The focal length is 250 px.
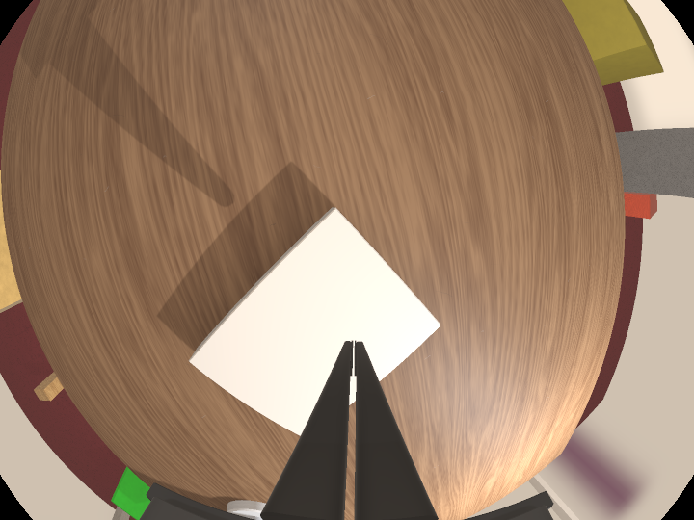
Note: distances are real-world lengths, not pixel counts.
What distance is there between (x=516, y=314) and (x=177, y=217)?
348 millimetres

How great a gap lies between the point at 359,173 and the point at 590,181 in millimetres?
355

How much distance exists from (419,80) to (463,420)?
0.390 metres

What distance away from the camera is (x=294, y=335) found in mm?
174

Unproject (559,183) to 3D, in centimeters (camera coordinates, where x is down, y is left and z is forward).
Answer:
(-9.3, -25.9, 22.3)

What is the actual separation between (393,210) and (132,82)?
266mm

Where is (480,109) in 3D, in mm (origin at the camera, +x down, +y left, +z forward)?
(-144, -127, 189)

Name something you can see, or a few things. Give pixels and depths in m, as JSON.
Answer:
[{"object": "box", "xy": [313, 324], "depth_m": 0.175}]

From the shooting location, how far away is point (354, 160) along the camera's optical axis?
0.593 feet

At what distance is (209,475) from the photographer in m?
0.220

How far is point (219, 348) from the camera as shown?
16.6 cm

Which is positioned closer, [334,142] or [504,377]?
[334,142]

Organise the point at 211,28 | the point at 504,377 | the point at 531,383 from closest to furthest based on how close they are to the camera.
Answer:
the point at 211,28 → the point at 504,377 → the point at 531,383

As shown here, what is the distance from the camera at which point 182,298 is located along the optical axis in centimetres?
17.7

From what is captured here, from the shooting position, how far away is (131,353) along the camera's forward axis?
6.88 inches

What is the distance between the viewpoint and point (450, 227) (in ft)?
0.674

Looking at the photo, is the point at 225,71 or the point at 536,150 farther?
the point at 536,150

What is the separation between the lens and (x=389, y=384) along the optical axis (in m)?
0.227
